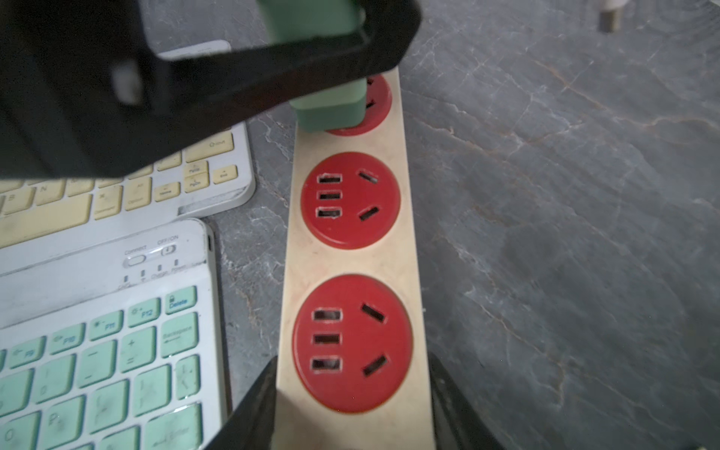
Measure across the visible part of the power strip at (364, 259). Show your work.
Actual size ≈ 4.5 cm
Opposite edges: (286, 259), (416, 259)
Size in pixels = 416 - 286 = 130 px
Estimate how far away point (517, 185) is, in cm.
14.0
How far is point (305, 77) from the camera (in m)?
0.061
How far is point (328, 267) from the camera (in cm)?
8.6
